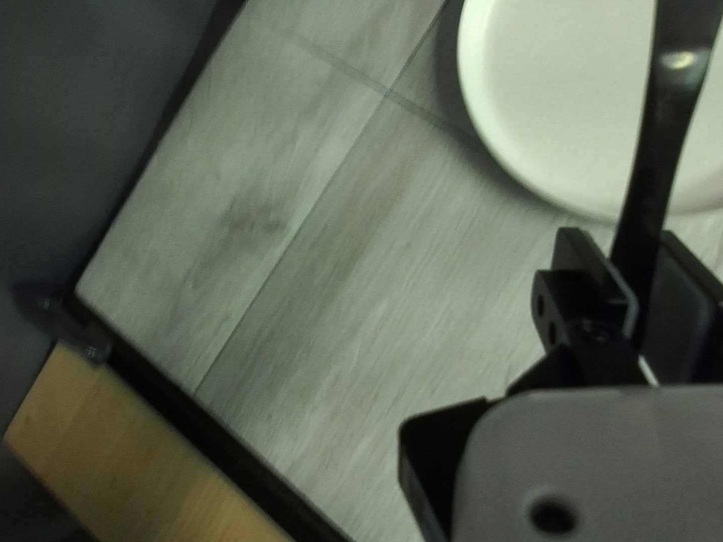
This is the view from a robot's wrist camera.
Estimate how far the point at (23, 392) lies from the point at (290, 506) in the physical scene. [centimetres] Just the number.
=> 28.9
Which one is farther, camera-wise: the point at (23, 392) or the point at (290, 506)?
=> point at (23, 392)
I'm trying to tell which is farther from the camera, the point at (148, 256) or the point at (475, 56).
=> point at (148, 256)
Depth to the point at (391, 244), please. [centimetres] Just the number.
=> 39.9
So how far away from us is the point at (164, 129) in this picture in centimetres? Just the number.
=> 49.5
